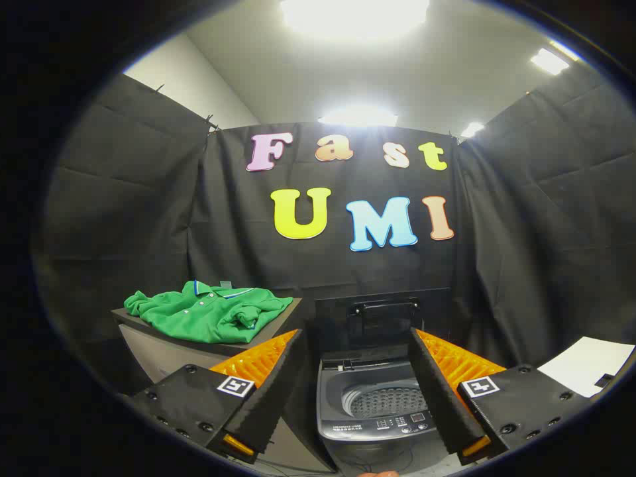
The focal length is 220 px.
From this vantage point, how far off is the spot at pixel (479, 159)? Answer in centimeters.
Roughly 109.0 centimeters

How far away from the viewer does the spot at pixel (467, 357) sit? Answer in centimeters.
Roughly 8.0 centimeters

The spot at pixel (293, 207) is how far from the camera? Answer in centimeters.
Roughly 118.0 centimeters

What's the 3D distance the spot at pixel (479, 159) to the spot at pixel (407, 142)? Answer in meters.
Roughly 0.533 meters

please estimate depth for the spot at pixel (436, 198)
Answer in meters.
Roughly 1.194 meters

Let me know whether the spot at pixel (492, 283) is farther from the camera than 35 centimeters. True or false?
True

